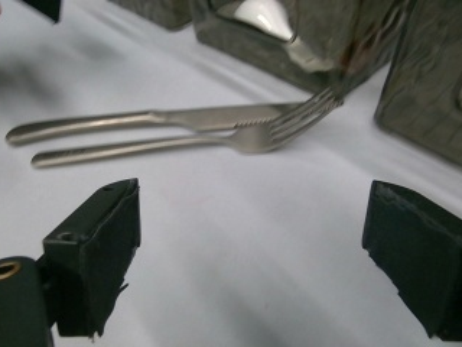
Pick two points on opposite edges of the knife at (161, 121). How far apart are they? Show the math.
True span ≈ 19.2 cm
Edges: (7, 133), (281, 113)
Span in pixels = √((281 - 7)² + (133 - 113)²) = 275 px
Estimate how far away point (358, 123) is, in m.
0.188
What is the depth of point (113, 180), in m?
0.186
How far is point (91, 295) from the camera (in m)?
0.065
